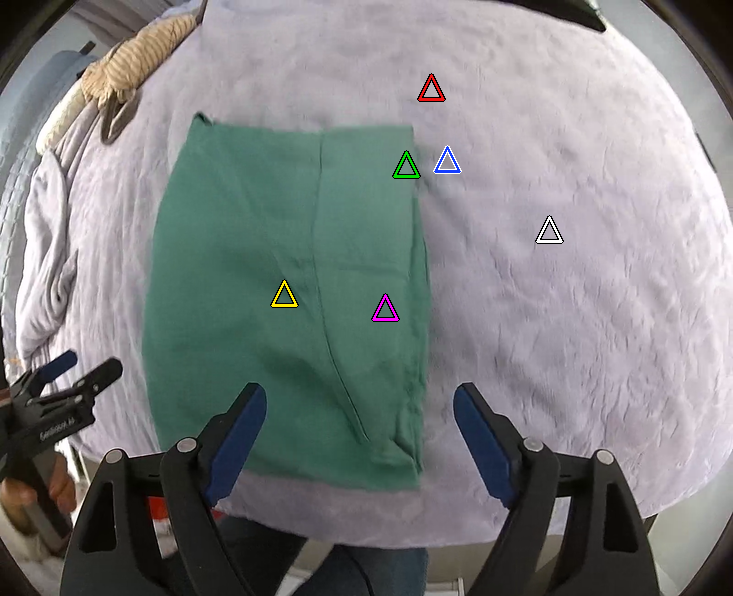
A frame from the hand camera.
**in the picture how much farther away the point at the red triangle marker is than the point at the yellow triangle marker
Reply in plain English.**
31 mm, approximately.

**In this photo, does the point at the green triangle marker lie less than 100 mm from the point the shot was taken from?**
No.

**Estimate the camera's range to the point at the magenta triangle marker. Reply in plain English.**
The camera is 170 mm from the point at the magenta triangle marker.

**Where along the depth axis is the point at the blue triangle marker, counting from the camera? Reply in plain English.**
That's 208 mm.

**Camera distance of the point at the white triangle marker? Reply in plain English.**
Somewhere near 186 mm.

